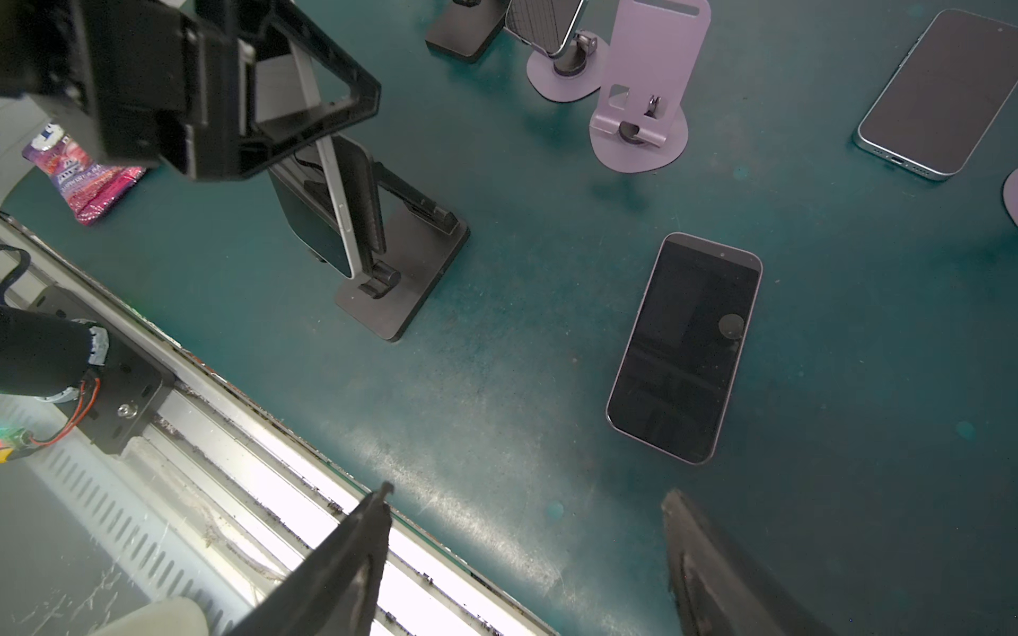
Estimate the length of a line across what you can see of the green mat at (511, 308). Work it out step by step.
Real span ≈ 45.6 cm
Endpoints: (511, 41), (511, 593)
Span in pixels = 593 - 41 = 552 px
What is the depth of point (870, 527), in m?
0.210
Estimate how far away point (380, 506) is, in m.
0.089
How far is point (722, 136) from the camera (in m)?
0.305
